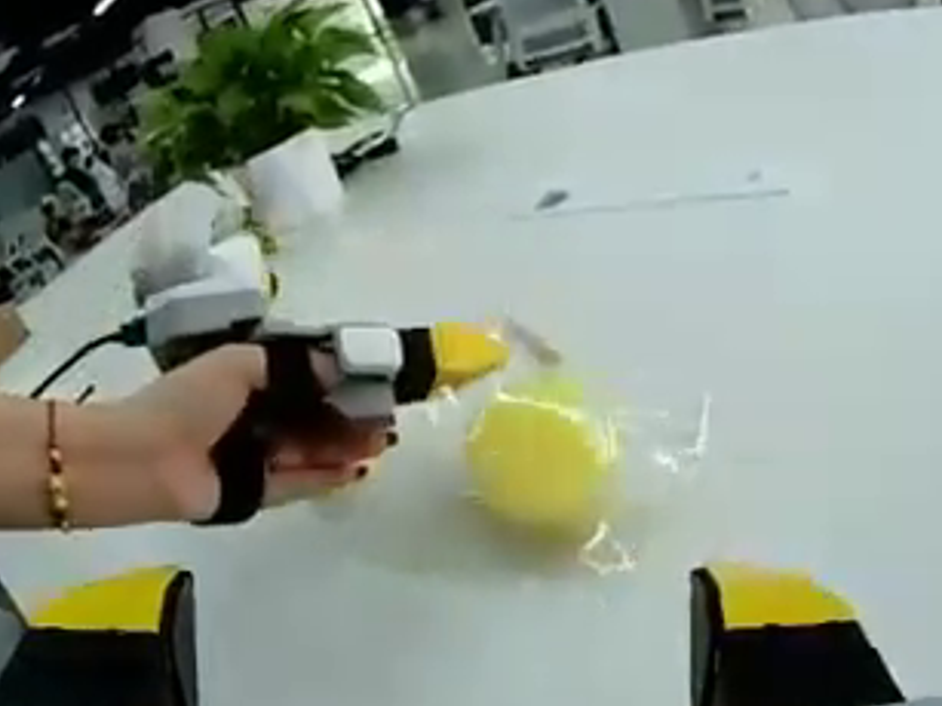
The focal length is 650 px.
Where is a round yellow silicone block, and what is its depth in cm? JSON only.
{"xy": [541, 449], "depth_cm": 28.4}
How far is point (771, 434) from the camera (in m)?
0.294
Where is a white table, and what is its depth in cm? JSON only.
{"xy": [931, 179], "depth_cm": 39.9}
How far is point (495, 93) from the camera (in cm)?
121.8
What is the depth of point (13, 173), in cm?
522.5
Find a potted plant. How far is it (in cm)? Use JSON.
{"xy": [250, 96], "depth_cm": 82.6}
